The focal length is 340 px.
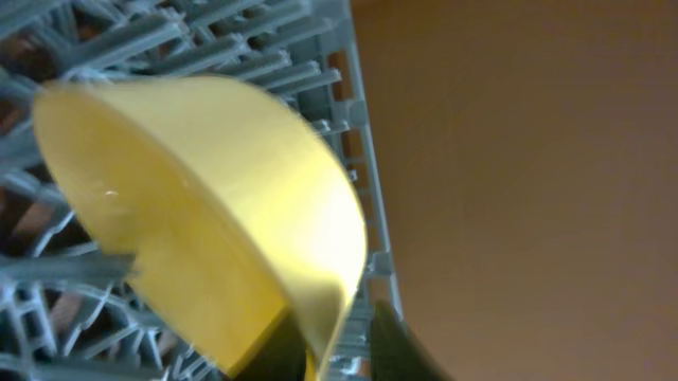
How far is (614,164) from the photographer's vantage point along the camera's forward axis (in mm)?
494

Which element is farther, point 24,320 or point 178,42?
point 178,42

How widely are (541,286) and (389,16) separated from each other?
0.52 m

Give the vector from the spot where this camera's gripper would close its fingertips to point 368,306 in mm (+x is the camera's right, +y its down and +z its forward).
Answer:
(42, 115, 347)

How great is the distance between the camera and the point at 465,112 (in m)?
0.57

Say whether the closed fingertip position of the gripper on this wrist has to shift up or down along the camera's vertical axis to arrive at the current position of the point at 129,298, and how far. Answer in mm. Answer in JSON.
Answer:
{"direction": "down", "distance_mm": 32}

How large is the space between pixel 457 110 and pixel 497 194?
15.3cm

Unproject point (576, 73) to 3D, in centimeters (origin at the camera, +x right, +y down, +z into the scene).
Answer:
(36.0, -17.4, 50.8)

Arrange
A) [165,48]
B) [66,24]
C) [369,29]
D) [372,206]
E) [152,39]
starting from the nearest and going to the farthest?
1. [66,24]
2. [152,39]
3. [165,48]
4. [372,206]
5. [369,29]

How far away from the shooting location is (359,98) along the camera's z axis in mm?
415

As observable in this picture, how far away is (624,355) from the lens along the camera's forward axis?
19.51 inches

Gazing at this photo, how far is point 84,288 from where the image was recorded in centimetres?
18.3

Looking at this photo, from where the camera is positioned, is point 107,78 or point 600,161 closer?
point 107,78

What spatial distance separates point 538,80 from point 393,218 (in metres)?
0.32

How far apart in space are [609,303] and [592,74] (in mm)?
337

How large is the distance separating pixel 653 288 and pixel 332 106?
20.21 inches

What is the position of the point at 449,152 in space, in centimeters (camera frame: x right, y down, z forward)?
(19.3, -6.3, 58.2)

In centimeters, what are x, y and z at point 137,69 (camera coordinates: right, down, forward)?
(-13.8, -8.4, 23.6)

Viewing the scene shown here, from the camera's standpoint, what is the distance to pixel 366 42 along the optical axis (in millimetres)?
628

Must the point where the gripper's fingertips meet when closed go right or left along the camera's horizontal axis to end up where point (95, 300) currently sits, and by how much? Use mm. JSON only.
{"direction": "left", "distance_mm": 131}

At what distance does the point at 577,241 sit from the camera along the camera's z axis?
515 millimetres

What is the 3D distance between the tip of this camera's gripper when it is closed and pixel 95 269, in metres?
0.12

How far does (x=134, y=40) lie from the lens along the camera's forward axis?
21.9cm

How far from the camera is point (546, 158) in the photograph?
0.53 meters

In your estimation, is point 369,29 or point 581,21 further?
point 369,29

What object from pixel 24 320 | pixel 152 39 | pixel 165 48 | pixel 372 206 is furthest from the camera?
pixel 372 206

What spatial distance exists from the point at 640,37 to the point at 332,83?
44.0cm
